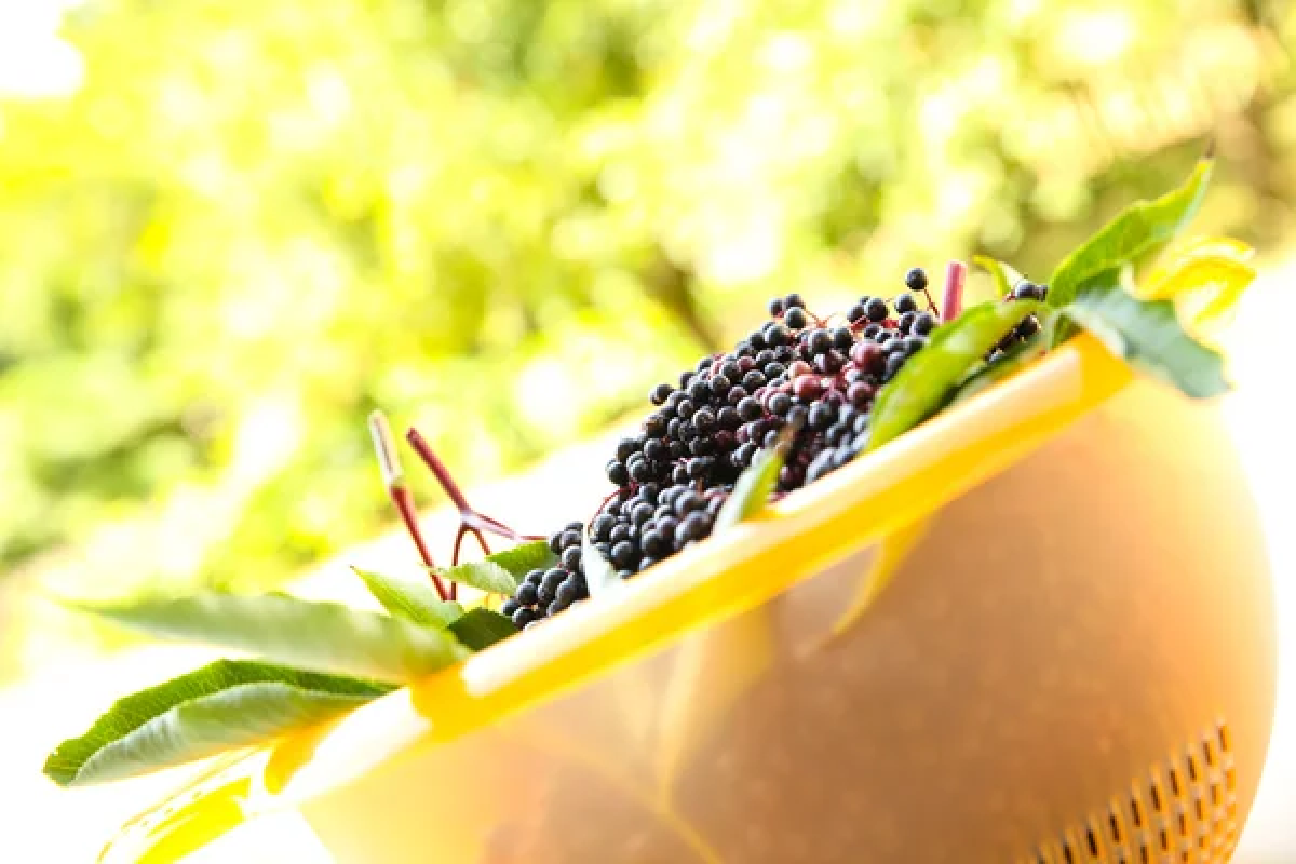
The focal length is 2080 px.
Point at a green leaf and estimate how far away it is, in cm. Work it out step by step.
Position in the image: (297, 631)
Endpoints: (85, 605), (465, 653)
Span in the image = √((465 − 85)² + (653 − 605)²) = 383 px
Actual span ≈ 9.7 cm
Distance from the camera = focal length × actual span ÷ span in the image = 2080 × 9.7 ÷ 383 = 52.7 cm
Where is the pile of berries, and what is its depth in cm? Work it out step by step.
Position in the image: (735, 428)
Endpoints: (502, 610), (925, 290)
Span in the image = √((925 − 502)² + (610 − 290)²) = 530 px
Actual span ≈ 15.5 cm
Distance from the camera = focal length × actual span ÷ span in the image = 2080 × 15.5 ÷ 530 = 60.8 cm
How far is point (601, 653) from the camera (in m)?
0.50
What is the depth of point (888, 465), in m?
0.50
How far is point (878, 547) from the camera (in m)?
0.50
